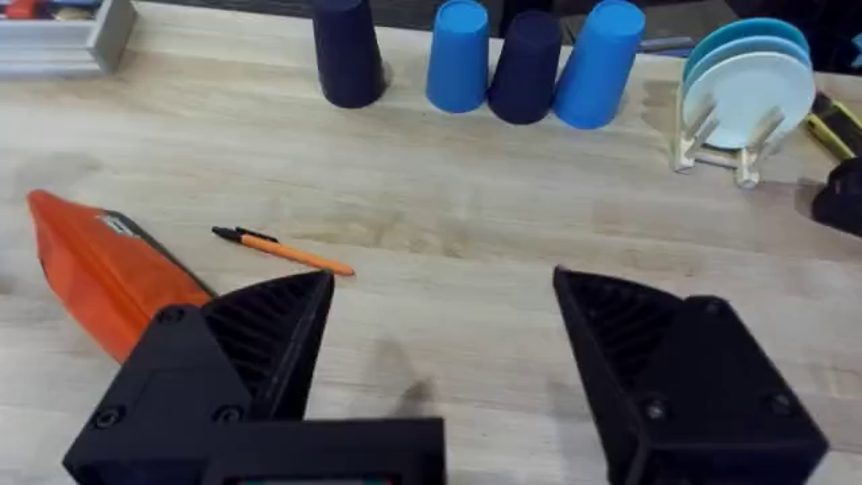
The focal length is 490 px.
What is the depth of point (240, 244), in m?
0.48
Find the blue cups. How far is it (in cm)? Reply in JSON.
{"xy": [525, 61], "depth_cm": 49.6}
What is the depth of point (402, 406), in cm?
41.8
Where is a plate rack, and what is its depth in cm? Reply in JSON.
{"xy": [749, 165], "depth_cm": 52.3}
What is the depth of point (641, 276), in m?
0.48
